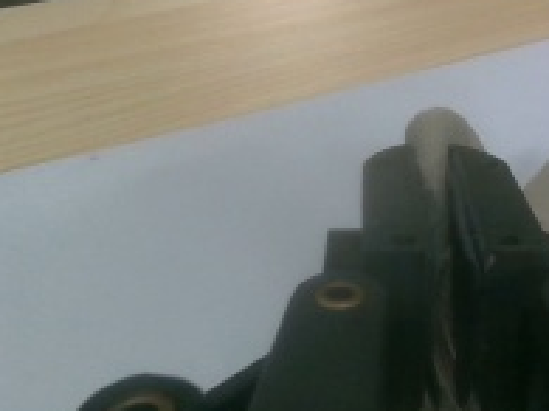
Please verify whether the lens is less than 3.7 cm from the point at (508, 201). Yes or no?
no
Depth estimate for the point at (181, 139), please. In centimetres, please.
21.6 cm
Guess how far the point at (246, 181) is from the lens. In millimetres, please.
207 mm
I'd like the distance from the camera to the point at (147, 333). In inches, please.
7.2 in
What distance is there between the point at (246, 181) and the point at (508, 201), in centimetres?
12.7 cm
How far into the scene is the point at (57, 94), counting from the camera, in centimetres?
25.6 cm
